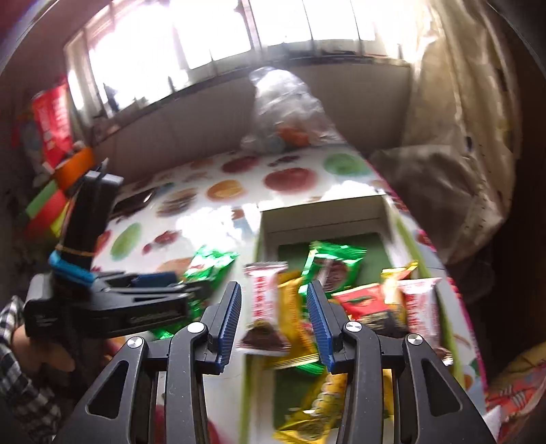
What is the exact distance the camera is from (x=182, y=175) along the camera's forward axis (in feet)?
1.621

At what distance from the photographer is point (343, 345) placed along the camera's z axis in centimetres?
7.1

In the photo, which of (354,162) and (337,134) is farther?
(337,134)

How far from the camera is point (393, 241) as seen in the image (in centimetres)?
20.2

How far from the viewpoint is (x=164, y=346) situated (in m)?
0.068

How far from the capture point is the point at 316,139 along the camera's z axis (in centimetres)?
39.2

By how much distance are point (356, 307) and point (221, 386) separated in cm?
12.6

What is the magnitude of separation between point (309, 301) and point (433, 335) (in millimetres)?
93

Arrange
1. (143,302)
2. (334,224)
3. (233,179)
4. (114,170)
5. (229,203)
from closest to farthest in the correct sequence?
1. (143,302)
2. (334,224)
3. (229,203)
4. (233,179)
5. (114,170)

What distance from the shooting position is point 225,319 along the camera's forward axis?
86 millimetres

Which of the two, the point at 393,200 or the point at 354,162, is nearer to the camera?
the point at 393,200

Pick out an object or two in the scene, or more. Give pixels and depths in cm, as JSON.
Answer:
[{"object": "yellow packet", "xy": [293, 318], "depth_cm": 13.9}, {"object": "box", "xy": [324, 213], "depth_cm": 23.3}]

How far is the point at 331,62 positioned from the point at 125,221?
0.657 m

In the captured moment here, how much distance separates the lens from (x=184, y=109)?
1.633 feet

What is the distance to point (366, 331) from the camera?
2.82 inches

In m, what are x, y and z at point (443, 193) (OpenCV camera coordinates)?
(0.410, -0.094, 0.374)

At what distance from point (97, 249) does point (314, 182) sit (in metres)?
0.462

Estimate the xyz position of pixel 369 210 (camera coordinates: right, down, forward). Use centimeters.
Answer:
(11.5, -2.6, 22.7)
